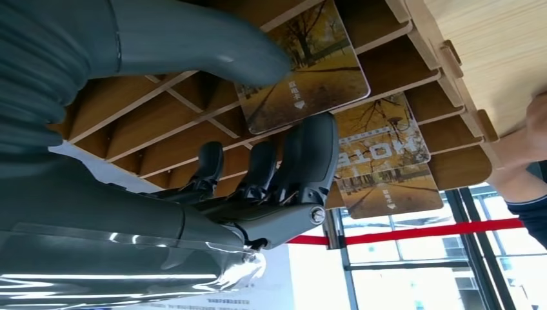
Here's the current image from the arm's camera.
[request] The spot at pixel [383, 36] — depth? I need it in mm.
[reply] Around 103 millimeters
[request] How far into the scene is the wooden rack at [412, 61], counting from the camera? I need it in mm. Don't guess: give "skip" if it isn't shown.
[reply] Around 118 millimeters
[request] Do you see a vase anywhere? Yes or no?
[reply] No
